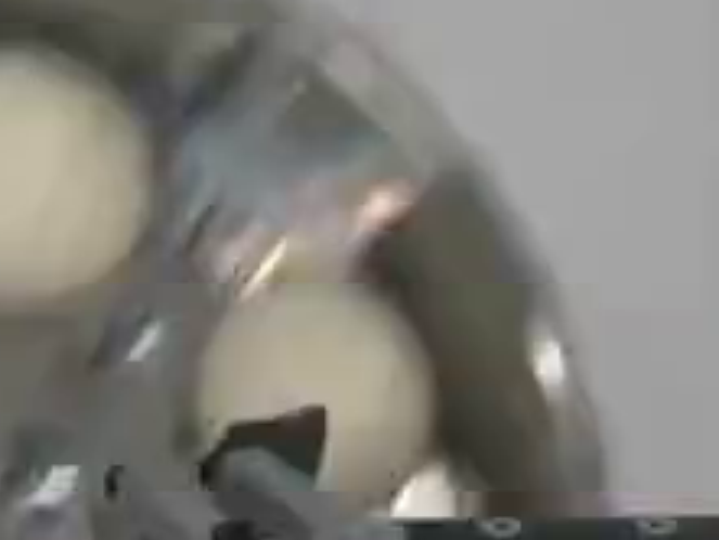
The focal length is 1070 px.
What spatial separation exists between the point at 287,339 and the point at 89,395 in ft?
0.19

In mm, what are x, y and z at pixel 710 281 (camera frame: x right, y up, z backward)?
(166, -6, -487)

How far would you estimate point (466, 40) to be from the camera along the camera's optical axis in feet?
2.09

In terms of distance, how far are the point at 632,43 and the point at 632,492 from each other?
22.7 cm

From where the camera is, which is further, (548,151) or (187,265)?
(548,151)

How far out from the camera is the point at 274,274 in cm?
36.0

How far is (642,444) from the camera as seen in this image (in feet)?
1.71

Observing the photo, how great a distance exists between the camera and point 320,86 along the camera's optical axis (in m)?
0.35

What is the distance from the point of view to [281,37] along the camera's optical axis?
340 millimetres

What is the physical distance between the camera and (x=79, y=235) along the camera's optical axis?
30.4 cm

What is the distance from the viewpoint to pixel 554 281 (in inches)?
22.52

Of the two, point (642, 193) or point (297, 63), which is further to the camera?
point (642, 193)

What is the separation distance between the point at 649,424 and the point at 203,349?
26.5 centimetres

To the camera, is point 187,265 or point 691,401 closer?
point 187,265

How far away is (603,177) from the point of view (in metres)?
0.54

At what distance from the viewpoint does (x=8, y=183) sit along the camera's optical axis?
0.971 ft

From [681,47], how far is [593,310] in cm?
14.3

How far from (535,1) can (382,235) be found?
0.28 m

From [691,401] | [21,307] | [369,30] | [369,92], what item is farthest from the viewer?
[369,30]

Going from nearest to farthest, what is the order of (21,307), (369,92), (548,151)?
(21,307) → (369,92) → (548,151)

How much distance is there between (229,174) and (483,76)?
284 millimetres

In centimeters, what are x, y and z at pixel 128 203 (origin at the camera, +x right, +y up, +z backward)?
(-6.5, 2.0, -31.6)

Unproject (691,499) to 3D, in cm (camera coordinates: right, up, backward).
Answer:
(15.7, -10.8, -49.6)
